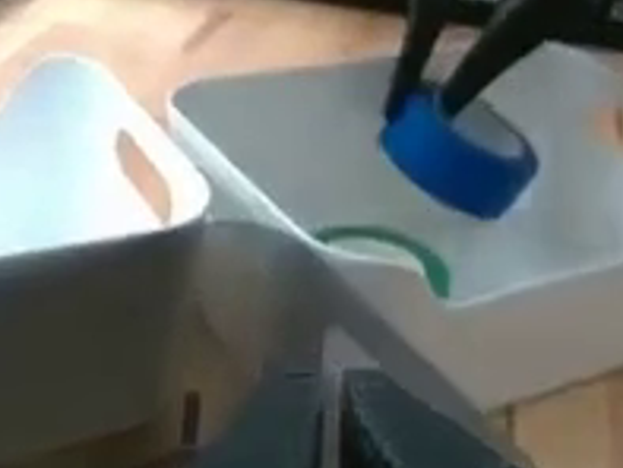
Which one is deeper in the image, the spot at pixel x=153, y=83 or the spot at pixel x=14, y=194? The spot at pixel x=153, y=83.
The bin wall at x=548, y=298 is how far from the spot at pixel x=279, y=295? Roughly 9.6 cm.
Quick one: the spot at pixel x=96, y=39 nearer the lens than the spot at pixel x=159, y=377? No.
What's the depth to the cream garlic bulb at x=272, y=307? Can't see any cream garlic bulb.
